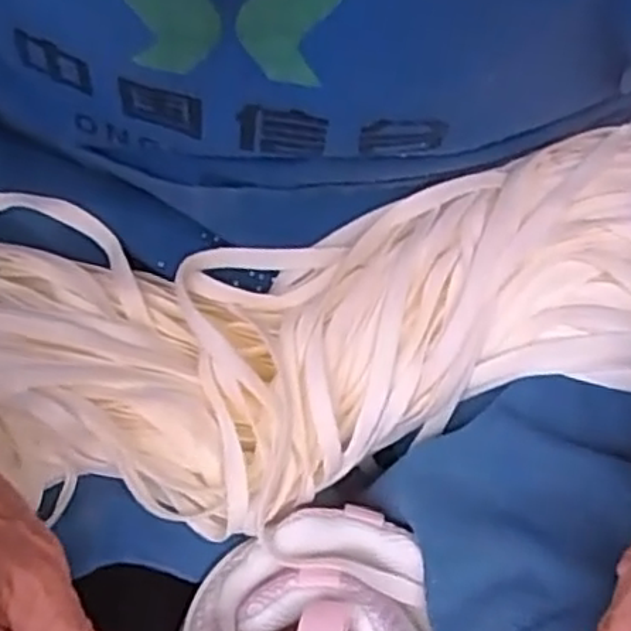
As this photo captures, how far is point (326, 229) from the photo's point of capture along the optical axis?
33.4cm

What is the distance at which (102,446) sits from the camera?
292 mm

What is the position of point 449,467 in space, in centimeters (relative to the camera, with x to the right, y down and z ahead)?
(4.9, 5.6, 30.6)

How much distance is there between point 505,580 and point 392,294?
10.9cm

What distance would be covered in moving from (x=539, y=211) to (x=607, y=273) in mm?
34

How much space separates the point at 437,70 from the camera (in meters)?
0.26

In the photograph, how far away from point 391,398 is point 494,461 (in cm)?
4.5

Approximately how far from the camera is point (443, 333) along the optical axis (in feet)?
1.01

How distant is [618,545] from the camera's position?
268 millimetres

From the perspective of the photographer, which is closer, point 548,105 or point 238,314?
point 548,105

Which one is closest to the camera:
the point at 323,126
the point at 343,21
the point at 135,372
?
the point at 343,21

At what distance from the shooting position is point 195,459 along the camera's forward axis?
315mm

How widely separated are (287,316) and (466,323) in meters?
0.07

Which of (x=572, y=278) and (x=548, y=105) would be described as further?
(x=572, y=278)

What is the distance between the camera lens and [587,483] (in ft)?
0.93

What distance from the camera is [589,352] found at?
305mm

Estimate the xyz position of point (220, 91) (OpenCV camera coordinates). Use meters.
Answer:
(-0.031, -0.072, 0.271)

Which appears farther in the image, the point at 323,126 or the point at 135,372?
the point at 135,372

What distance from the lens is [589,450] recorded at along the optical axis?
289mm

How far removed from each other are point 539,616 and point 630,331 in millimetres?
111

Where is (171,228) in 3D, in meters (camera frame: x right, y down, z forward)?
(-0.058, -0.035, 0.338)

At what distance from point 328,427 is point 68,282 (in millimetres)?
112

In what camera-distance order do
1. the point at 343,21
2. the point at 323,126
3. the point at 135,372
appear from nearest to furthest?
the point at 343,21 < the point at 323,126 < the point at 135,372
